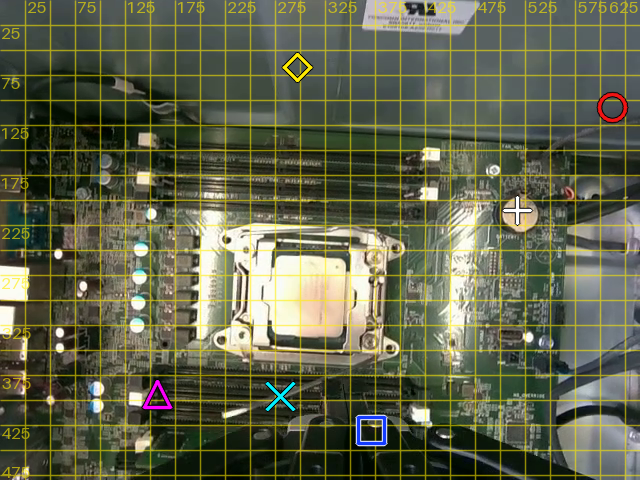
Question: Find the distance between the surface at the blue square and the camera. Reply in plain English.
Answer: About 111 mm from the camera.

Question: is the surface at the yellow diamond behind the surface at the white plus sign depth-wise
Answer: No

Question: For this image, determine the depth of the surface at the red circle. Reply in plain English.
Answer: It's roughly 168 mm from the lens.

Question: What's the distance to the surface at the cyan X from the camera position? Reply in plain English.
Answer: The surface at the cyan X sits about 217 mm away.

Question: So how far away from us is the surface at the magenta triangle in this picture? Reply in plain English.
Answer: About 211 mm from the camera.

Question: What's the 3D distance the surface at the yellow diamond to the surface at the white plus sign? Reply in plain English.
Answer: ~142 mm

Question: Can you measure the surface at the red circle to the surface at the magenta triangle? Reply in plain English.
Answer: 257 mm

